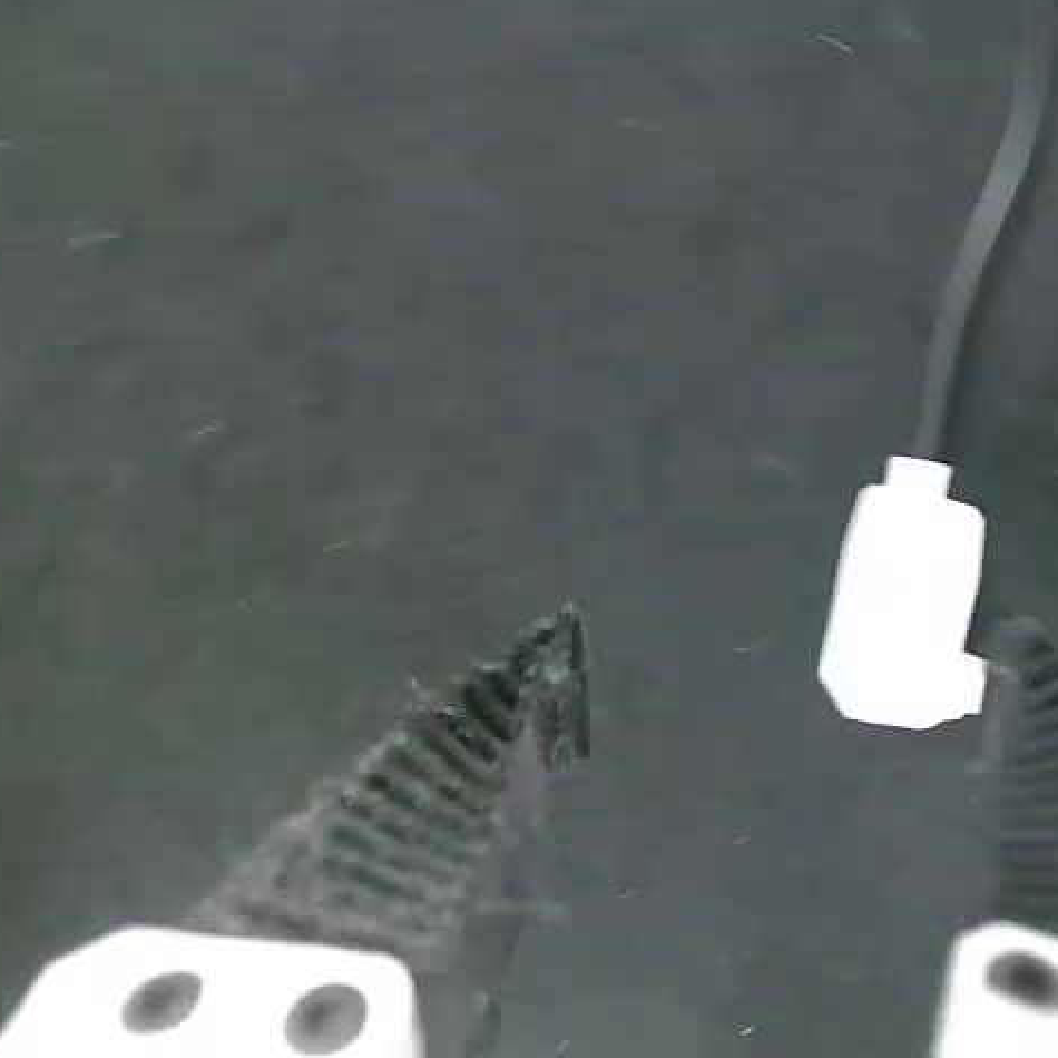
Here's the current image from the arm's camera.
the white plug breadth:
3.1 cm
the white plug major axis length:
6.0 cm
